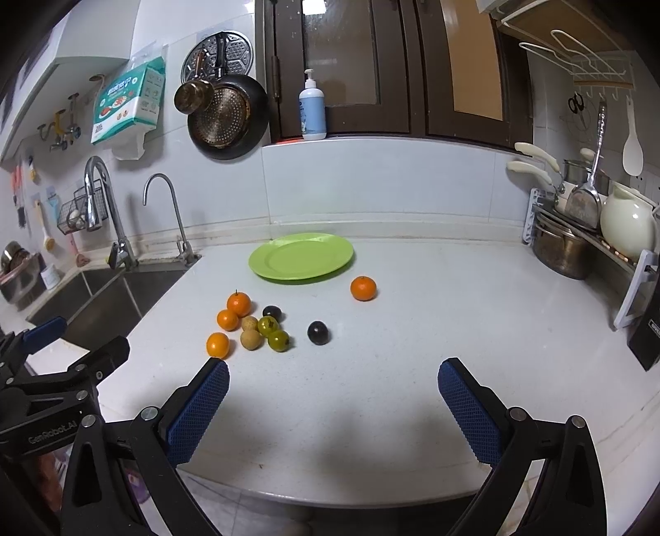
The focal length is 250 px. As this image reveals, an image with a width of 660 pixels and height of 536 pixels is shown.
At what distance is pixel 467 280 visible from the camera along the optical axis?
433mm

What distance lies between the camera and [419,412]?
22.6 centimetres

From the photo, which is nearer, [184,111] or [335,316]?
[335,316]

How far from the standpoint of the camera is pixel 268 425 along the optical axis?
0.728 feet

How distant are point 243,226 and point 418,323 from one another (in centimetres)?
50.4

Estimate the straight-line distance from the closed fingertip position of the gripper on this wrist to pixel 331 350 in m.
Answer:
0.188

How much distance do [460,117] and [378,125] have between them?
0.225 metres

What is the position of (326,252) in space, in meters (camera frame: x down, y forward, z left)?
(-0.067, 0.544, 0.015)

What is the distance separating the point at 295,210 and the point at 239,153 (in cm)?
20.5

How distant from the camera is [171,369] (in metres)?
0.281

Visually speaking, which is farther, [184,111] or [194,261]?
[194,261]

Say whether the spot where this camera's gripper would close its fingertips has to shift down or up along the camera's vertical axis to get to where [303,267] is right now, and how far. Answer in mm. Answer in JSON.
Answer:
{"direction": "up", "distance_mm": 67}

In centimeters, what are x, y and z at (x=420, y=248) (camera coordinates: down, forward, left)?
(-8.2, 55.9, -19.9)

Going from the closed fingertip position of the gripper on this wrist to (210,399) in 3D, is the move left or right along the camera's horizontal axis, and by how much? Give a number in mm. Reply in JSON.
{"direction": "left", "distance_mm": 50}

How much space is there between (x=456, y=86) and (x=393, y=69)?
17.3 cm

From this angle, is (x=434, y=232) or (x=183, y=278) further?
(x=434, y=232)

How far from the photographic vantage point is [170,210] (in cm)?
62.4

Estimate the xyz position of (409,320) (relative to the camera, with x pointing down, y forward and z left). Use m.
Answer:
(0.052, 0.351, -0.109)

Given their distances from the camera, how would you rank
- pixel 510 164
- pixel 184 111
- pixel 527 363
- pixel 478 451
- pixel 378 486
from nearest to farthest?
pixel 478 451
pixel 378 486
pixel 527 363
pixel 184 111
pixel 510 164

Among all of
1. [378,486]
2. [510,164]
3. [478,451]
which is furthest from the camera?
[510,164]

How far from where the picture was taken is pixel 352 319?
0.361 meters

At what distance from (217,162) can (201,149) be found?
0.057 m

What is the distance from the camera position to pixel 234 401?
24.6cm

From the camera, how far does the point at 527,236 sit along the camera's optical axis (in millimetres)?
549

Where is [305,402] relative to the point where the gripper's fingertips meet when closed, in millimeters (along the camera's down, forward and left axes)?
(89, 118, 31)

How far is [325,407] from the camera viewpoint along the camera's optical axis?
24.0 cm

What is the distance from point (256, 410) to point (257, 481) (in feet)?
0.267
